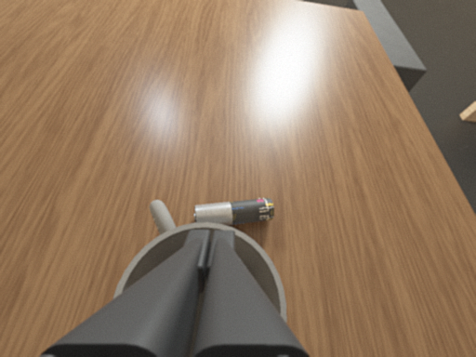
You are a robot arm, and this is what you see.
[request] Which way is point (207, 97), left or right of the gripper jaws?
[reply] left
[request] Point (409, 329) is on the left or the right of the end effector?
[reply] right
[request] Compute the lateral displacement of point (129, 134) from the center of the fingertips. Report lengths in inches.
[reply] 4.3 in left
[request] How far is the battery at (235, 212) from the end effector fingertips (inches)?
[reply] 4.3 in
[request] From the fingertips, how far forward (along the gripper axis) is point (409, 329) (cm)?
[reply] 6.1 cm
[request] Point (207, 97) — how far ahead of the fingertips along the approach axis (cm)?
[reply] 24.6 cm
